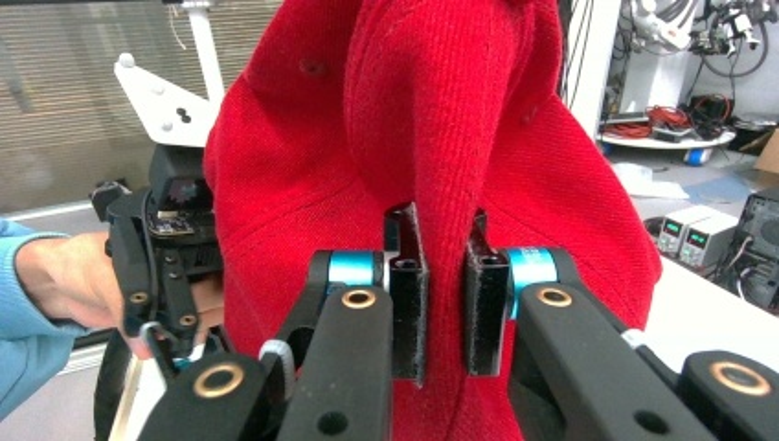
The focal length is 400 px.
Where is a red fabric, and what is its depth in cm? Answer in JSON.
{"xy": [394, 107], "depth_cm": 10.0}
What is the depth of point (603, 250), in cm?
13.0
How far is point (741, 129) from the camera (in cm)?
260.8
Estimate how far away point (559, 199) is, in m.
0.140
